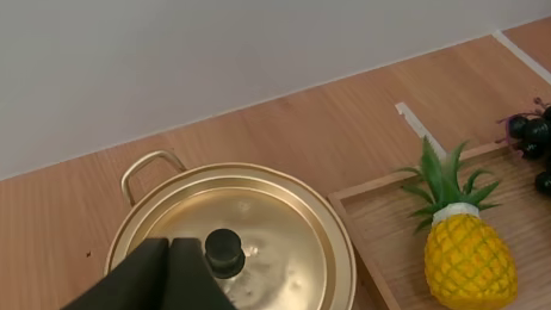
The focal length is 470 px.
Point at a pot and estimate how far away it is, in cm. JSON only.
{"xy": [292, 289], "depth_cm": 30.1}
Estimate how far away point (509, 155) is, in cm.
42.6
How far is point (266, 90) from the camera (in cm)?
50.4
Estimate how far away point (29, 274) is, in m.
0.41
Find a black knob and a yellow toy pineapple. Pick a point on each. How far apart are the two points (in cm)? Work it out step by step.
Black knob: at (224, 253), depth ≈ 29.3 cm
Yellow toy pineapple: at (470, 271), depth ≈ 30.5 cm
Gap in the image plane ≈ 16.4 cm
Depth gap = 30.5 − 29.3 = 1.2 cm
Straight-line distance = √(gap in the image plane² + depth gap²) = √(16.4² + 1.2²) = 16.4 cm
